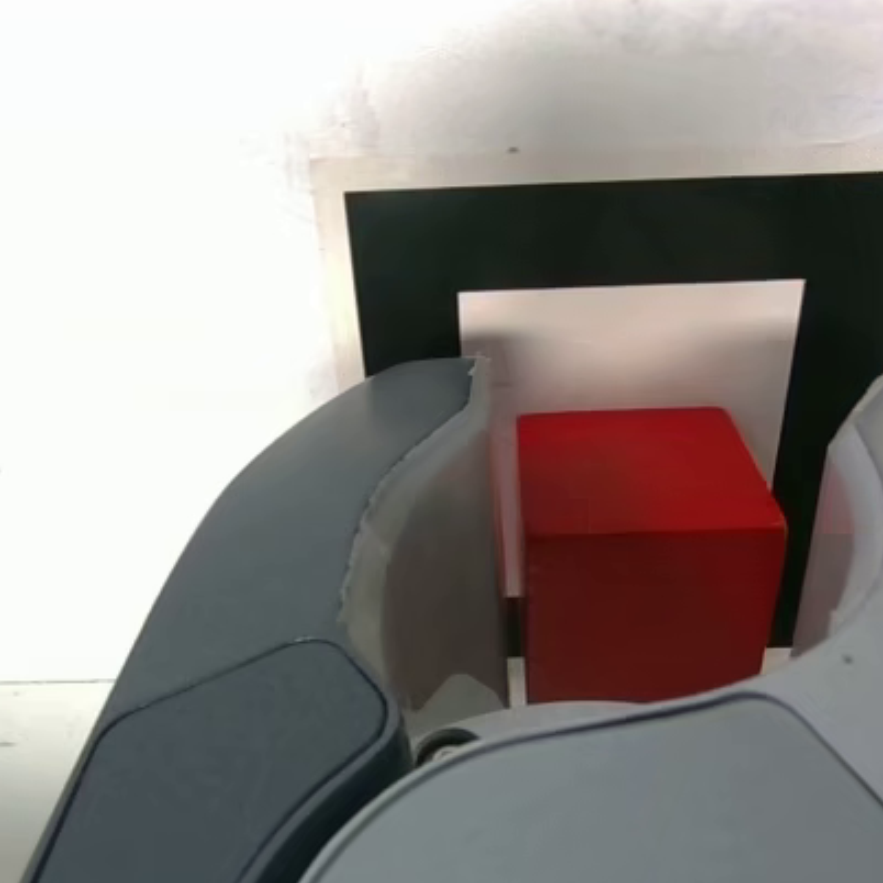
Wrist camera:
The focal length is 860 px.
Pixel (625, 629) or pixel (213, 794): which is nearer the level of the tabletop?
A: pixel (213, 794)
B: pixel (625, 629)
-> B
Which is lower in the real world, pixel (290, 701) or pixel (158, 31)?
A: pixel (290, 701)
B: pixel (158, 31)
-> B
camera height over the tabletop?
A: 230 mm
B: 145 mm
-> B
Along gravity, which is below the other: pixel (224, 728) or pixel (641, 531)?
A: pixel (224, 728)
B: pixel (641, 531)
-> B
